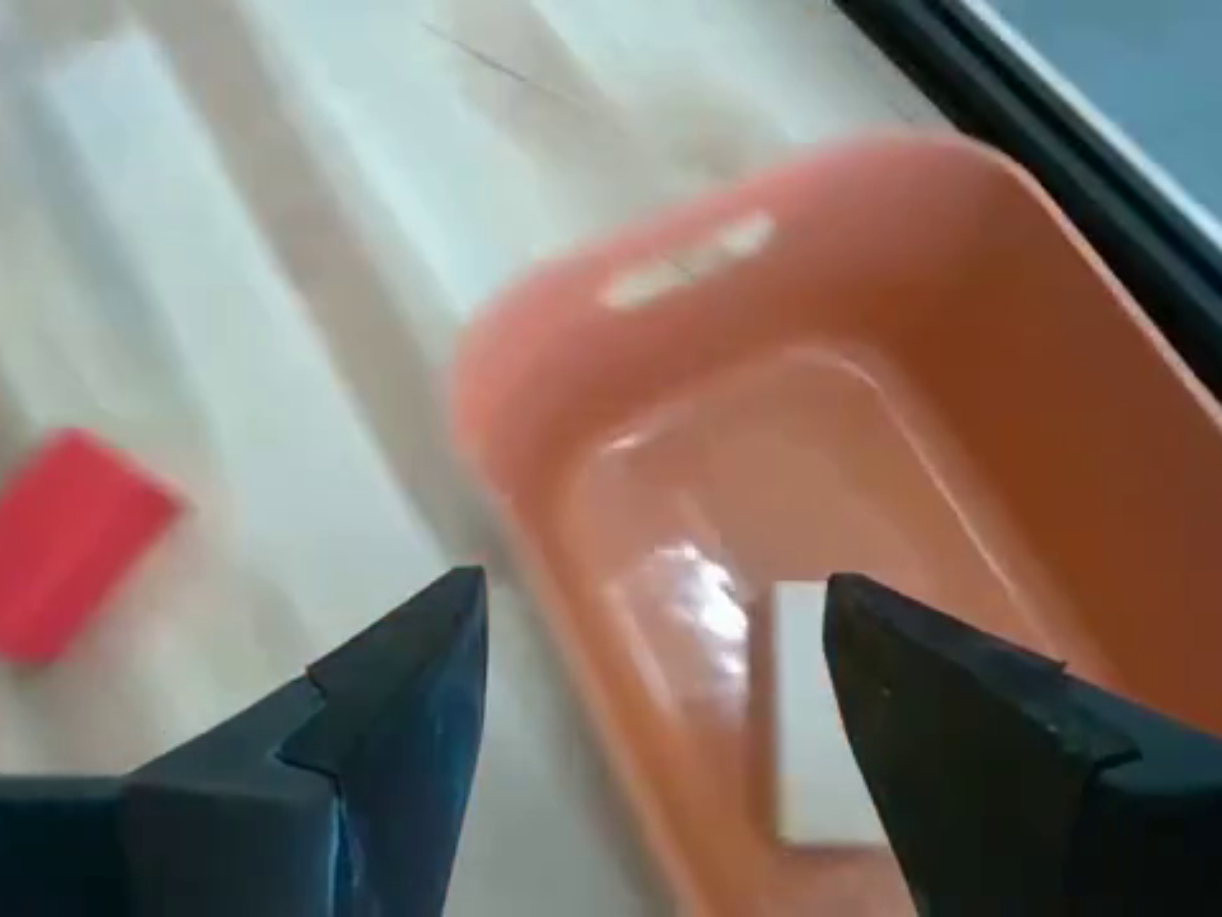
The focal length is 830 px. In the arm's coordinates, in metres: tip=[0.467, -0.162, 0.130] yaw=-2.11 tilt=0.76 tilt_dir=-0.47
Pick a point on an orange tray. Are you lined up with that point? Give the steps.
Orange tray: at (846, 378)
Where the gripper would land, going straight down: (650, 707)
Error right in the picture ≈ 0.063 m
Error up in the picture ≈ 0.097 m
Picture right, in the arm's axes = (cos(yaw), sin(yaw)) = (cos(-2.11), sin(-2.11)) = (-0.513, -0.858)
Picture up, in the arm's axes = (-sin(yaw), cos(yaw)) = (0.858, -0.513)
Move = error right · picture right + error up · picture up = 0.063 · (-0.513, -0.858) + 0.097 · (0.858, -0.513) = (0.051, -0.104) m
New position = tip + move = (0.467, -0.162) + (0.051, -0.104) = (0.518, -0.266) m
Distance to move = √(0.051² + (-0.104)²) = 0.116 m
Lined up (within 0.02 m)? 0.116 ≥ 0.02, so no
